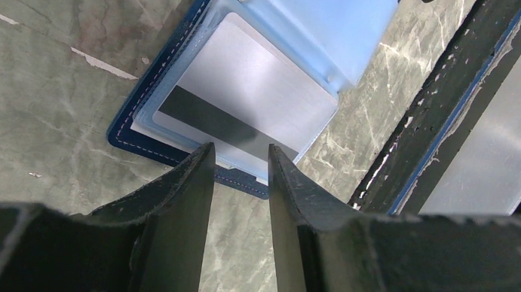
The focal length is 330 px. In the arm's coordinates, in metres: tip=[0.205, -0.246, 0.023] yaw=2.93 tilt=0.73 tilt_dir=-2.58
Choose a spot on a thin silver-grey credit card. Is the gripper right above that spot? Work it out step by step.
Thin silver-grey credit card: pixel (244, 103)
Where the gripper would land: (232, 144)
Gap right in the image ≈ 0.005 m
Gap up in the image ≈ 0.020 m
Image right, in the arm's axes = (cos(yaw), sin(yaw)) = (cos(2.93), sin(2.93)) = (-0.978, 0.210)
Image up, in the arm's axes = (-sin(yaw), cos(yaw)) = (-0.210, -0.978)
Move = gap right × image right + gap up × image up = 0.005 × (-0.978, 0.210) + 0.020 × (-0.210, -0.978) = (-0.009, -0.019) m
New position = tip + move = (0.205, -0.246) + (-0.009, -0.019) = (0.196, -0.265) m
Length of the move = √((-0.009)² + (-0.019)²) = 0.021 m
Lined up (within 0.02 m)? 0.021 ≥ 0.02, so no
